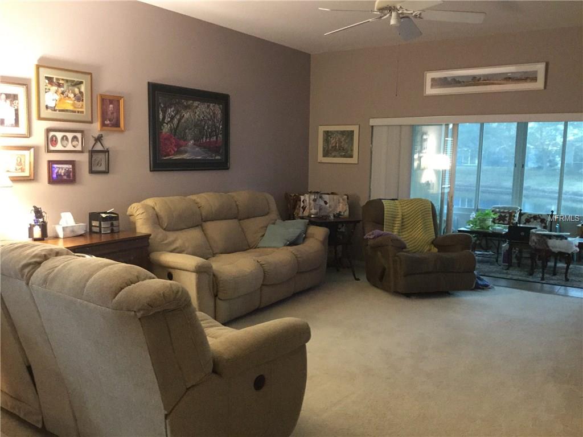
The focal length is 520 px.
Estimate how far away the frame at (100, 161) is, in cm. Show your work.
Endpoints: (99, 149), (99, 174)
Actual span ≈ 22.3 cm
Span in the image = 174 − 149 = 25 px
Distance = focal length × actual span / span in the image = 520 × 22.3 / 25 = 463.8 cm
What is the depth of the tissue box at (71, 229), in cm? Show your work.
Endpoints: (56, 231), (86, 229)
Actual span ≈ 26.5 cm
Span in the image = √((86 − 56)² + (231 − 229)²) = 30 px
Distance = focal length × actual span / span in the image = 520 × 26.5 / 30 = 459.3 cm
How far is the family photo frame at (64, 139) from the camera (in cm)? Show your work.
Endpoints: (45, 140), (84, 140)
Actual span ≈ 33.1 cm
Span in the image = 84 − 45 = 39 px
Distance = focal length × actual span / span in the image = 520 × 33.1 / 39 = 441.3 cm
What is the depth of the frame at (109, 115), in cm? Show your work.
Endpoints: (111, 94), (111, 130)
Actual span ≈ 32.9 cm
Span in the image = 130 − 94 = 36 px
Distance = focal length × actual span / span in the image = 520 × 32.9 / 36 = 475.2 cm
